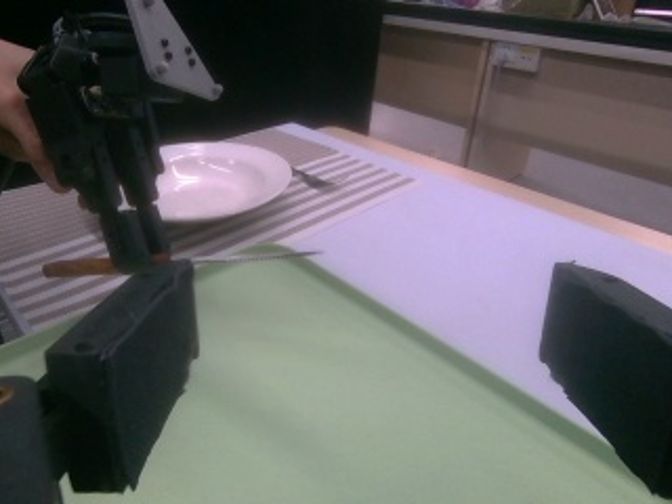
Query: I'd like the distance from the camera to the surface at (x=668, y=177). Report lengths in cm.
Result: Roughly 109.1 centimeters.
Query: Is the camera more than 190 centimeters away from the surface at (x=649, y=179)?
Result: No.
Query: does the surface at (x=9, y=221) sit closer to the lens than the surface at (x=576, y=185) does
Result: Yes.
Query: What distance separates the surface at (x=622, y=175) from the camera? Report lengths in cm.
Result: Roughly 117.0 centimeters.
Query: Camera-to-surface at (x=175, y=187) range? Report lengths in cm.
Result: Roughly 52.2 centimeters.
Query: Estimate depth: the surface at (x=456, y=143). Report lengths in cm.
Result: Roughly 143.4 centimeters.
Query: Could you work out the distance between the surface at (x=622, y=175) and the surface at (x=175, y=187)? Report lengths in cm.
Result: Roughly 112.8 centimeters.
